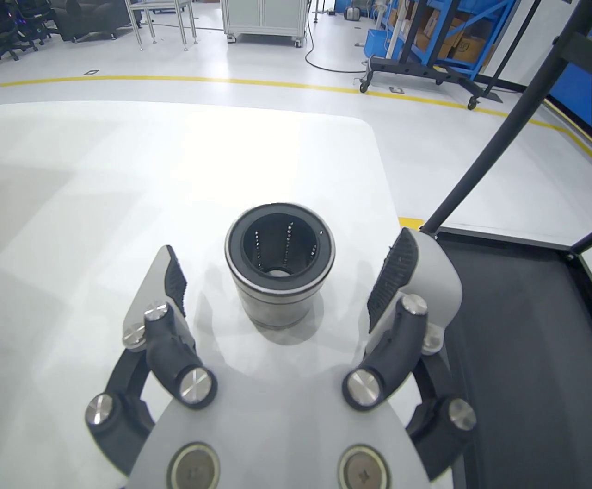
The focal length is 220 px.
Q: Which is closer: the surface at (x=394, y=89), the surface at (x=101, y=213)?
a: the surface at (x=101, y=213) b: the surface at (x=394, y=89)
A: a
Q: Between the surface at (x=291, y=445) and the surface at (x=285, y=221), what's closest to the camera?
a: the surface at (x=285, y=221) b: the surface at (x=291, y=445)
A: b
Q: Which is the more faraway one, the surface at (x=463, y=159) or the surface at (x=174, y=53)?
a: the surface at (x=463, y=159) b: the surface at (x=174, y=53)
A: b
